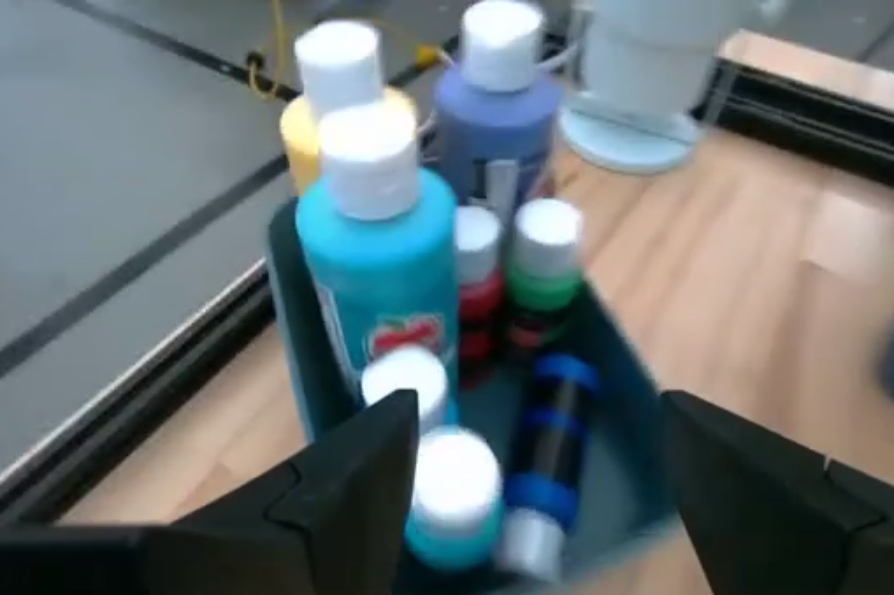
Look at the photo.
For the fingers to line up with the teal white-capped bottle @ x=374, y=211, the hand should shift 4.3 centimeters left.
For the TCP to aim directly at the white cap @ x=511, y=46, the required in-plane correction is 0.3 centimeters left and 7.8 centimeters up.
The gripper's vertical error to the teal white-capped bottle @ x=374, y=211, expressed in its own frame, is 3.0 centimeters up.
The gripper's remaining advance to be level with the teal white-capped bottle @ x=374, y=211 is 6.4 centimeters.
